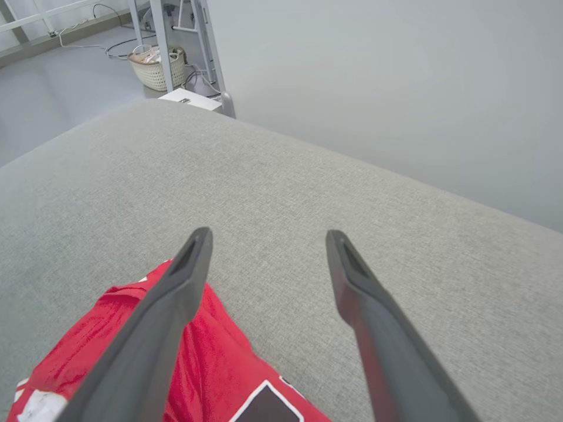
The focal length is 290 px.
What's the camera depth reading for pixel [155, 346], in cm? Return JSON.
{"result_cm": 6}
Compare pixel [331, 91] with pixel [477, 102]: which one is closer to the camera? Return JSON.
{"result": "pixel [477, 102]"}
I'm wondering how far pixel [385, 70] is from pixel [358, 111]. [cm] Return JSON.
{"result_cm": 9}
